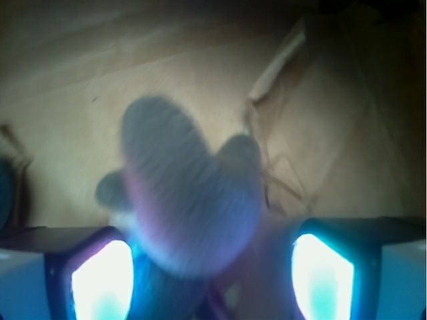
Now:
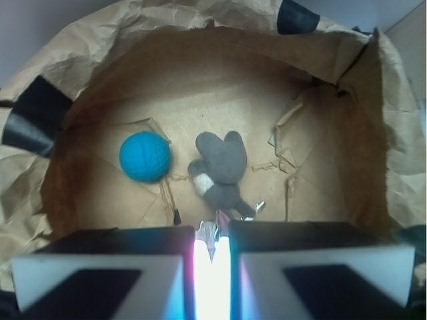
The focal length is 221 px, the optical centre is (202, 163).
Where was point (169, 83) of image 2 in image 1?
[24, 43]
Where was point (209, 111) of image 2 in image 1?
[105, 89]
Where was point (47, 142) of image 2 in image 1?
out of view
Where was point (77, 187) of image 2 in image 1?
out of view
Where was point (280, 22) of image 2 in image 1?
moved
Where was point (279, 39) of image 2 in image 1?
out of view
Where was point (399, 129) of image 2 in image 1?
out of view
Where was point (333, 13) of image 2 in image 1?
out of view
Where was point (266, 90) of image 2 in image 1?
[224, 34]
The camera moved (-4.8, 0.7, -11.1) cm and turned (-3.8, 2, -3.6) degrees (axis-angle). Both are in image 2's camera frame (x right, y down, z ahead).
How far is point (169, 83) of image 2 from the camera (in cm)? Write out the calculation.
Match in image 1: (24, 43)
Lens distortion: too large to triangulate
Depth by eye ≈ 19.2 cm
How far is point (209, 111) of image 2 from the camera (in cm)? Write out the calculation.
Match in image 1: (105, 89)
Lens distortion: small
With the camera's turn undone = (105, 89) rotated by (3.8, -2, 3.6) degrees = (99, 64)
Parallax in x = 99 − 209 = -110 px
Pixels from centre = 99 − 202 = -103 px
Depth = (focal length × move right − pixels from centre × move ahead) / parallax = (221 × (-4.8) − (-103) × (-11.1)) / (-110) = (-1060.8 − 1143.3) / (-110) = -2204.1 / (-110) = 20.0 cm
